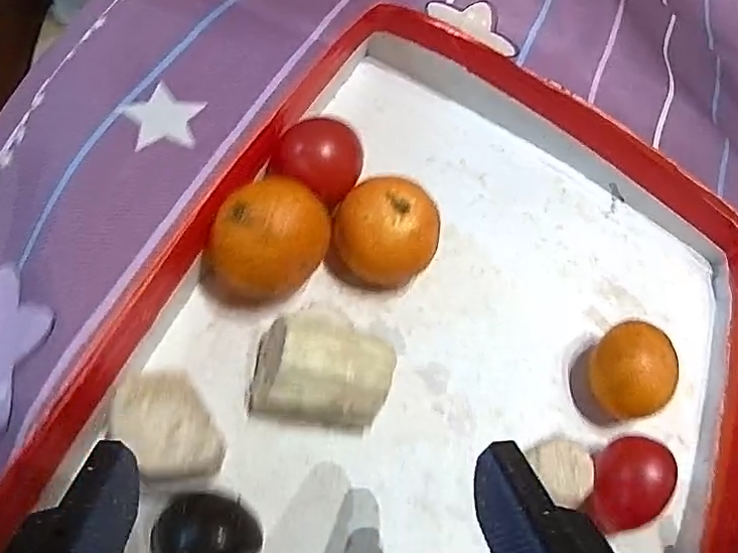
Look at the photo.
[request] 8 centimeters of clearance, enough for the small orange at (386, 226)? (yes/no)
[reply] yes
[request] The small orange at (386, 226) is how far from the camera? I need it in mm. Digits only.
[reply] 182
